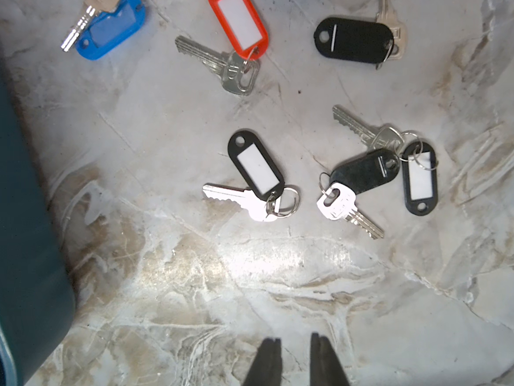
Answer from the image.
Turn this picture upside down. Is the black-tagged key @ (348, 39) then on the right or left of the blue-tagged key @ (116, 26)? left
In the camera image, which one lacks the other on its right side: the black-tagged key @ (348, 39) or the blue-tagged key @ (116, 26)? the black-tagged key
